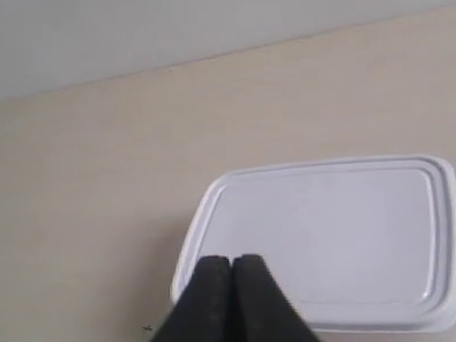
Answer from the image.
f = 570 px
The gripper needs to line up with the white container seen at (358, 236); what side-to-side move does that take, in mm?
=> The off-center distance of the white container from the gripper centerline is 87 mm right.
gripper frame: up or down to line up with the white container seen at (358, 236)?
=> In the gripper's frame, pointing straight at the white container seen at (358, 236) requires the gripper to move down.
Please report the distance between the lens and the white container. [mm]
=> Looking through the camera, the white container is about 368 mm away.
